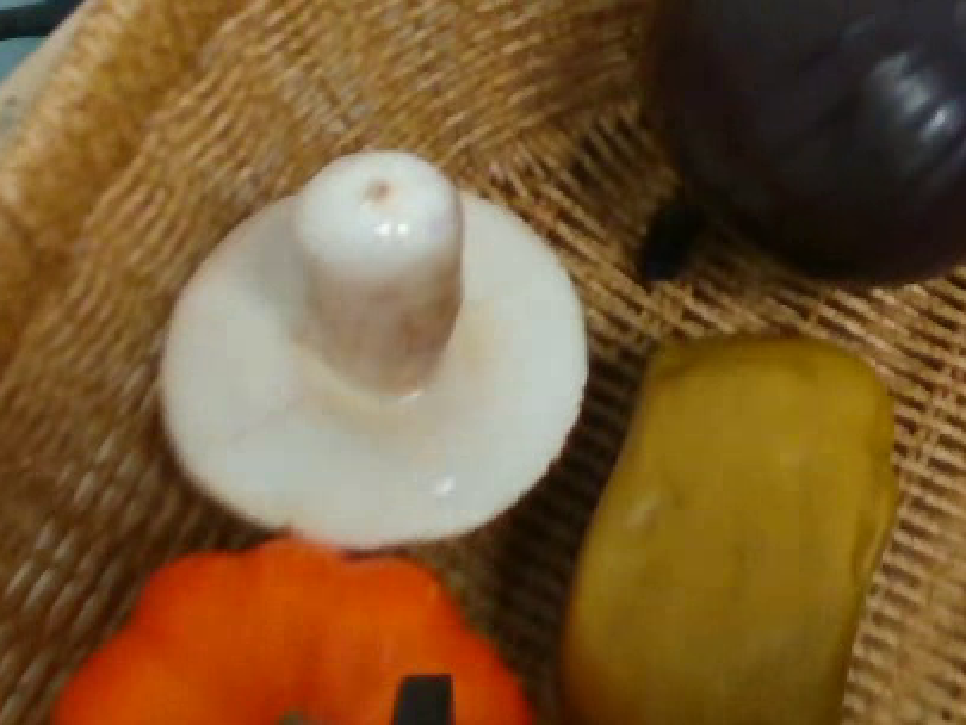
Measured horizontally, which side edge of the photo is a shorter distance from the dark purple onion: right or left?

right

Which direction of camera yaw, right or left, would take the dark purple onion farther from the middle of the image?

left

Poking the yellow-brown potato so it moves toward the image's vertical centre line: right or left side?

right

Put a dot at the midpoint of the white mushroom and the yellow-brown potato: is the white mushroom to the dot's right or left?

left

